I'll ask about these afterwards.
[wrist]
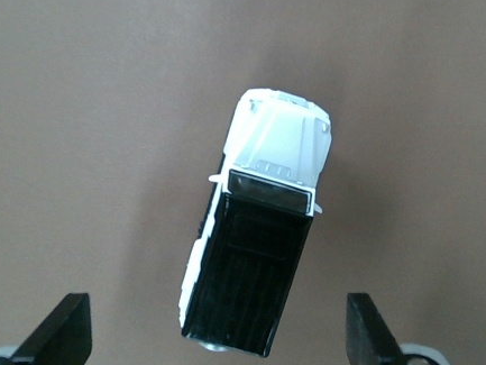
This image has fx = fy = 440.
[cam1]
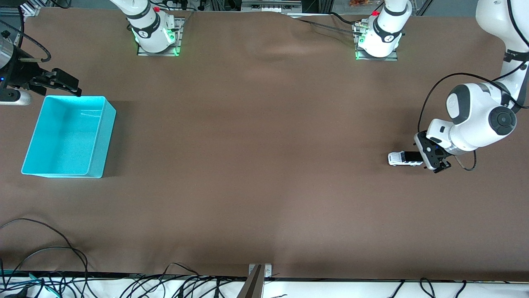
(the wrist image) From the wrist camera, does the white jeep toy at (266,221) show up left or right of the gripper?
right

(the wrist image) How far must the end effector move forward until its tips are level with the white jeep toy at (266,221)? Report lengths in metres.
0.037 meters

